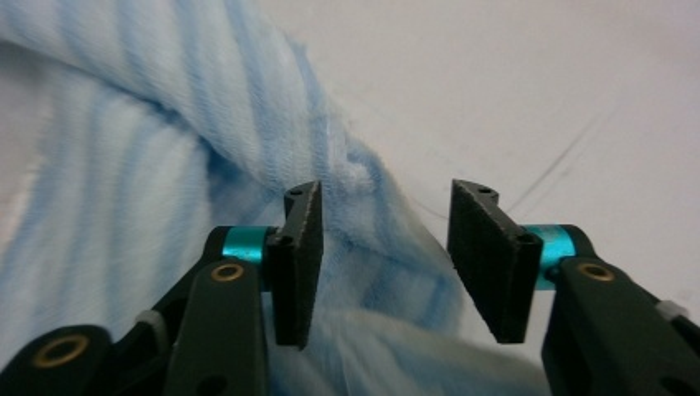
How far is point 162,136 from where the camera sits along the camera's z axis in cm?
13.7

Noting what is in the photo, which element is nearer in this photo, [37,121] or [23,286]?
[23,286]

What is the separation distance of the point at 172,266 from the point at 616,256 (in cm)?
14.6

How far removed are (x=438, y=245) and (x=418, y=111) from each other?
0.229ft

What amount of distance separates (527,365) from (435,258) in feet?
0.114

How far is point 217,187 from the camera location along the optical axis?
0.128 metres

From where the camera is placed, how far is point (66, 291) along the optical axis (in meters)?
0.103

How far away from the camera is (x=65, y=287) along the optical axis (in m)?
0.104

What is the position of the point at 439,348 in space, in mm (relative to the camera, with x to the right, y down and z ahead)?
(23, 39, 91)

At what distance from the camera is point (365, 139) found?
5.70 inches

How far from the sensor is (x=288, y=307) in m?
0.072

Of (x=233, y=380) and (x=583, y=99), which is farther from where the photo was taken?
(x=583, y=99)

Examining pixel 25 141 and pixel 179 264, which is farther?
pixel 25 141

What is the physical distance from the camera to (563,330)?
0.211ft

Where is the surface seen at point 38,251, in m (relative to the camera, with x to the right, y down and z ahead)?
(-0.098, 0.017, 0.112)

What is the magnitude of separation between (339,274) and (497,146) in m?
0.087

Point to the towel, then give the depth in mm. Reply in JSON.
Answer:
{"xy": [164, 124], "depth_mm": 140}

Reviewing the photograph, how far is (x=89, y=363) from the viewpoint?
49 millimetres
